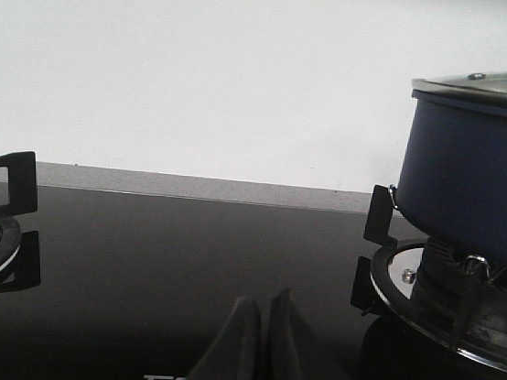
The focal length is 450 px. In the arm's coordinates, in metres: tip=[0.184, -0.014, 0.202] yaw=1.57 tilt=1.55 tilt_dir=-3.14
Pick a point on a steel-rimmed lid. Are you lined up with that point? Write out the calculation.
Steel-rimmed lid: pixel (486, 90)
Where the gripper would land if it went straight down: below the image
Offset right in the image ≈ 0.114 m
Offset up in the image ≈ 0.153 m
Image right, in the arm's axes = (cos(yaw), sin(yaw)) = (cos(1.57), sin(1.57)) = (0.001, 1.000)
Image up, in the arm's axes = (-sin(yaw), cos(yaw)) = (-1.000, 0.001)
Move = offset right × image right + offset up × image up = 0.114 × (0.001, 1.000) + 0.153 × (-1.000, 0.001) = (-0.153, 0.114) m
Target = tip + move = (0.184, -0.014) + (-0.153, 0.114) = (0.031, 0.100) m
Length of the move = √((-0.153)² + 0.114²) = 0.191 m
Lined up (within 0.02 m)? 0.191 ≥ 0.02, so no
